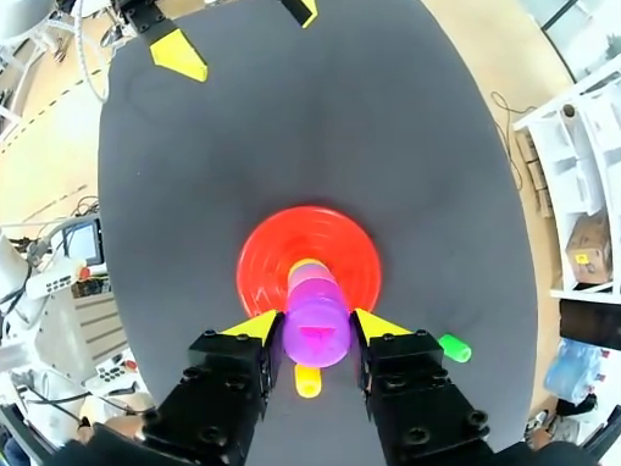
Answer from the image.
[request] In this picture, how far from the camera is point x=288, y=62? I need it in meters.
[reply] about 0.329 meters
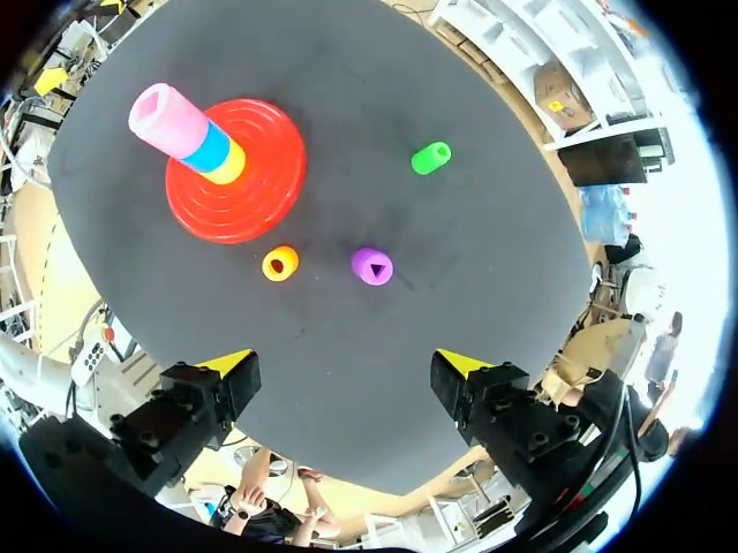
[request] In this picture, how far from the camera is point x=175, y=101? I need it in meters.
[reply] about 0.086 meters
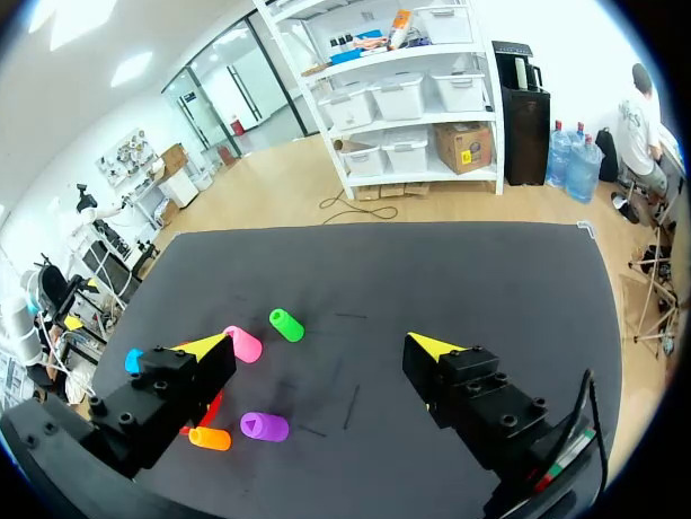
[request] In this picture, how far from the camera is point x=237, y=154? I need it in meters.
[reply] about 3.760 meters
